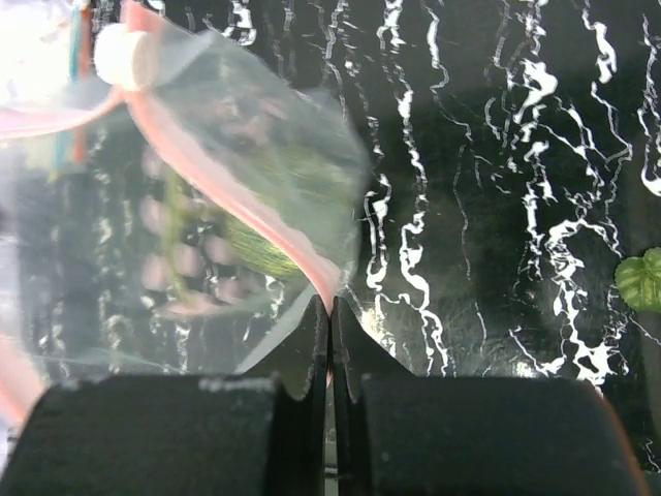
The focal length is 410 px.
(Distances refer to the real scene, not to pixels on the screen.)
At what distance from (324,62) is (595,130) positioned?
11.26 inches

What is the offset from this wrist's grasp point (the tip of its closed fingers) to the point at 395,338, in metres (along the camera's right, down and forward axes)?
(0.065, 0.071, 0.276)

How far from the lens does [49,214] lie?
0.746 m

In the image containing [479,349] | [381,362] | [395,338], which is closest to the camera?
[381,362]

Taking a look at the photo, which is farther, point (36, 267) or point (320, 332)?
point (36, 267)

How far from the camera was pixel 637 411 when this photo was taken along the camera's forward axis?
0.337 metres

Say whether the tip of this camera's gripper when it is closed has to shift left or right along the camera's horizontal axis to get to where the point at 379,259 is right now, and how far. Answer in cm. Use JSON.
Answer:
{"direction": "right", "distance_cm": 5.0}

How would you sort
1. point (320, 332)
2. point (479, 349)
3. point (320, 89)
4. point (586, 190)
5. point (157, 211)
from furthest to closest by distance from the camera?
point (157, 211) → point (320, 89) → point (479, 349) → point (586, 190) → point (320, 332)

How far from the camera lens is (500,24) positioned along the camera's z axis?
0.383 metres

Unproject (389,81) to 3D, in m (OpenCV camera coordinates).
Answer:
(0.059, -0.182, 0.428)

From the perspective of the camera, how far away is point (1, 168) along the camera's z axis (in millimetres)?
736

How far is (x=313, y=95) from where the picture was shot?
0.466 m

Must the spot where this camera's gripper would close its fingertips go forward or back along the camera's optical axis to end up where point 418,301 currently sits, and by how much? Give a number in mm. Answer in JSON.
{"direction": "forward", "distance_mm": 266}

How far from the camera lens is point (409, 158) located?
419 mm

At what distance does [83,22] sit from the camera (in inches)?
23.86

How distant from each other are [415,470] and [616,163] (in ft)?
1.324

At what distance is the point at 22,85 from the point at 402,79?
0.619 m

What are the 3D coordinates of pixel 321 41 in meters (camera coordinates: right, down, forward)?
(-0.015, -0.242, 0.462)

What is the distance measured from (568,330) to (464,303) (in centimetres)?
9.2

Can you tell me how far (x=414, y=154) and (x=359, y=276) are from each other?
0.461ft

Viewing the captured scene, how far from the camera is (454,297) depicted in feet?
1.311

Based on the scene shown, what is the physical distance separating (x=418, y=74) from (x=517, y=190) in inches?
6.15

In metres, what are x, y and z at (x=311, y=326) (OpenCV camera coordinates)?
(-0.006, 0.020, 0.111)

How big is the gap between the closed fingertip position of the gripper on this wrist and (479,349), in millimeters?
289

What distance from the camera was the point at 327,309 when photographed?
0.416ft

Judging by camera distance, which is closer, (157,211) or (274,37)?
(274,37)
